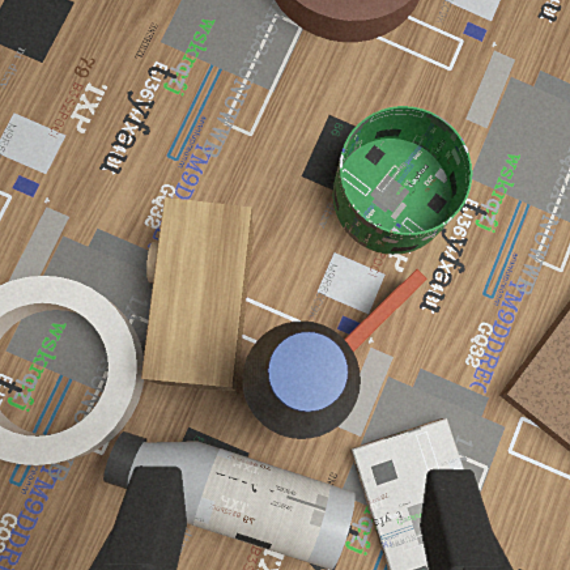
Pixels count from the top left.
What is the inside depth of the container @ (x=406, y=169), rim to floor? 41mm
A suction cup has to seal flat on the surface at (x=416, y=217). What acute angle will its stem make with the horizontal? 90°
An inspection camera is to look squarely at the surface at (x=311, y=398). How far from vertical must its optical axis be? 0°
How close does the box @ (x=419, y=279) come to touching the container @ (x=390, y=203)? 17mm
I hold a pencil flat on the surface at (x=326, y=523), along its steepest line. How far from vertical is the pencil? 81°
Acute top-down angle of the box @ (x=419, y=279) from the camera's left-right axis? 44°
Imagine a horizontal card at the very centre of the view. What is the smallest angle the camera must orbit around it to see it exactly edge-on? 78°
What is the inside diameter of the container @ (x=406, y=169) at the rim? 75mm
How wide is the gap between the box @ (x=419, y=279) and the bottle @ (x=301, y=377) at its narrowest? 6mm
